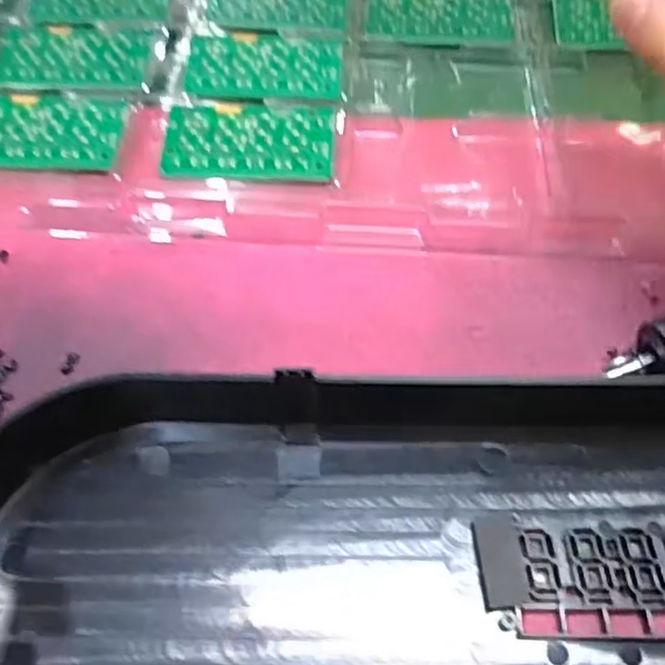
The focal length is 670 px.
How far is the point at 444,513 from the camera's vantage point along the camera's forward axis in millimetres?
267

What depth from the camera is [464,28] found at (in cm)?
43.9

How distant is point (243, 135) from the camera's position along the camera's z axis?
0.372 metres

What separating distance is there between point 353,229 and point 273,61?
0.139m

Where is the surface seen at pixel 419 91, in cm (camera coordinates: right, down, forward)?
(5.3, -14.7, 41.1)

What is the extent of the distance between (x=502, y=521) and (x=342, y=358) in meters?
0.098

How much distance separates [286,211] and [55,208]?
0.119 meters

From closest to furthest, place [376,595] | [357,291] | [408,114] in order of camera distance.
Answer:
[376,595] → [357,291] → [408,114]

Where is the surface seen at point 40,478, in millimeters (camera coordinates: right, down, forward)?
(-114, 57, 263)

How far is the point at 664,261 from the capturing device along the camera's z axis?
13.19 inches

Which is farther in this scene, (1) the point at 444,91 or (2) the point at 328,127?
(1) the point at 444,91

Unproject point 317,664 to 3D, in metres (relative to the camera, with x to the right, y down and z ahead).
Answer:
(-0.005, 0.118, 0.239)

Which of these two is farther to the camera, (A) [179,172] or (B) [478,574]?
(A) [179,172]

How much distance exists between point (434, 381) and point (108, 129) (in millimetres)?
226

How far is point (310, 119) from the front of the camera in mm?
373

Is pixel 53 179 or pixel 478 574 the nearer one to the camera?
pixel 478 574

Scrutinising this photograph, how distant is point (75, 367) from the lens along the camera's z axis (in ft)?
0.992

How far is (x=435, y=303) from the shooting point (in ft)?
1.062

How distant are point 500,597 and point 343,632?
0.059 m

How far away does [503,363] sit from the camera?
308 mm

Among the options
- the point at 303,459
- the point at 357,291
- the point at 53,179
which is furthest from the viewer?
the point at 53,179

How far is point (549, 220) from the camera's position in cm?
35.0

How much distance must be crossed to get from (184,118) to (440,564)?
270 mm
